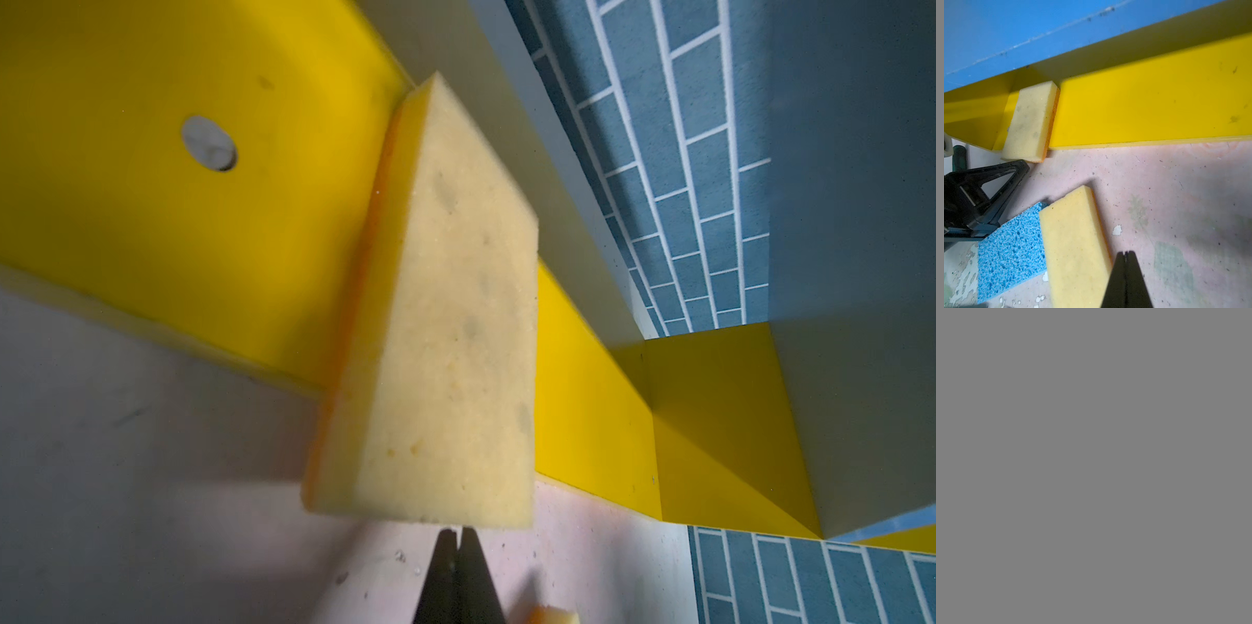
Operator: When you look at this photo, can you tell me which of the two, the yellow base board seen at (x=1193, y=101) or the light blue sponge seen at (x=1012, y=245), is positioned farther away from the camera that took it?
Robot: The light blue sponge.
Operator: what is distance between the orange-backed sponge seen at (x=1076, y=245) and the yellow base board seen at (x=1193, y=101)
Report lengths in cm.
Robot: Approximately 19cm.
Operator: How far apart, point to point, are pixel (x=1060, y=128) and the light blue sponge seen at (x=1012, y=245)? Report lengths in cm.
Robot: Approximately 16cm.
